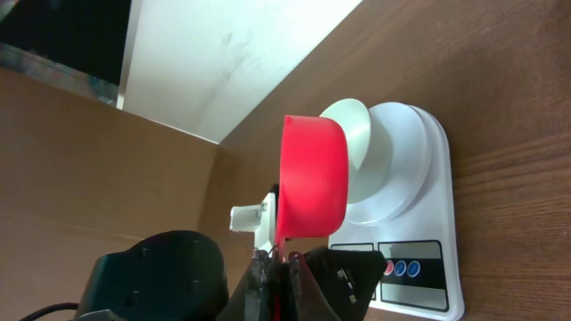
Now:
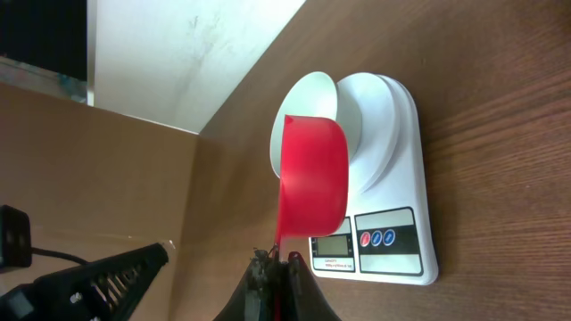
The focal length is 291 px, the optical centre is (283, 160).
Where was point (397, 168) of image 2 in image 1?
[426, 199]
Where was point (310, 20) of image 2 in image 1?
[341, 44]
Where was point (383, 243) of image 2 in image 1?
[407, 274]
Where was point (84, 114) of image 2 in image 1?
[111, 116]
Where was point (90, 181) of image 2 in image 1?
[111, 181]
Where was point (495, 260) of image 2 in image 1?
[527, 305]
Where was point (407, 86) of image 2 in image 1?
[439, 120]
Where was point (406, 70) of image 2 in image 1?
[438, 103]
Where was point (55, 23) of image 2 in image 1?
[97, 30]
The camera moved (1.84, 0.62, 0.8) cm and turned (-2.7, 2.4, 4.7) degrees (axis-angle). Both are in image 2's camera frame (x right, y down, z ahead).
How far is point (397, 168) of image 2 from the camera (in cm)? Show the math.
Match in image 1: (426, 199)
Lens distortion: small
Without the rotation = (426, 199) rotated by (2.7, -2.4, -4.7) degrees = (413, 173)
Parallax in x = 413 - 397 = 16 px
Pixels from centre = 413 - 283 = 130 px
Depth = (focal length * move right - pixels from centre * move ahead) / parallax = (291 * 1.84 - 130 * 0.8) / 16 = (535.44 - 104) / 16 = 431.44 / 16 = 27.0 cm
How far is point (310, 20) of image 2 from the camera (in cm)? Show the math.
Match in image 1: (341, 44)
Lens distortion: small
Without the rotation = (341, 44) rotated by (2.7, -2.4, -4.7) degrees = (319, 25)
Parallax in x = 319 - 310 = 9 px, too small to triangulate
Depth by eye ≈ 53.8 cm
